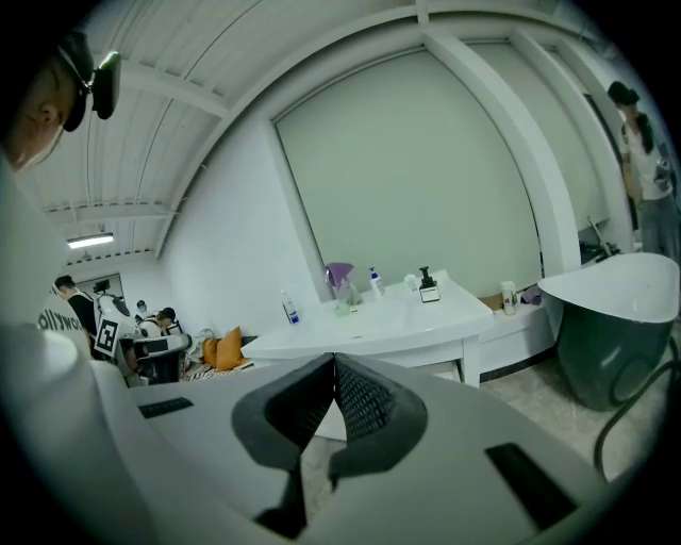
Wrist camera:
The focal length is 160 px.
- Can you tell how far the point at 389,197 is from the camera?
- ~93.1 centimetres
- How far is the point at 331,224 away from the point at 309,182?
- ~37.9 centimetres
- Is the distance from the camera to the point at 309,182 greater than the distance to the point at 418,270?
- yes
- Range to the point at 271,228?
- ~110.4 centimetres
